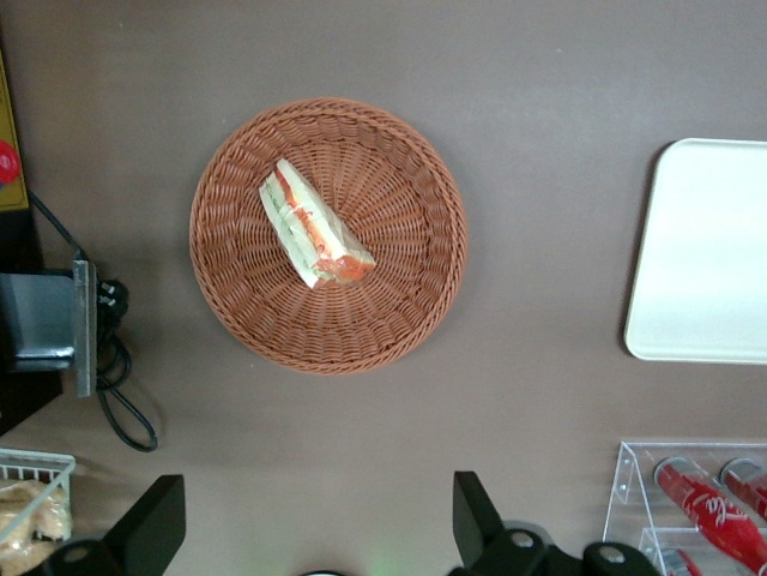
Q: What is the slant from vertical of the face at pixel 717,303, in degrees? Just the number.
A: 89
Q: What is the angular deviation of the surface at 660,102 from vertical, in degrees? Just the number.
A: 90
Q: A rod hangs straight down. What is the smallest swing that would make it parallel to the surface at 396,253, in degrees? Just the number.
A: 86
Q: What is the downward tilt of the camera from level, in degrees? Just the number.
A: 75
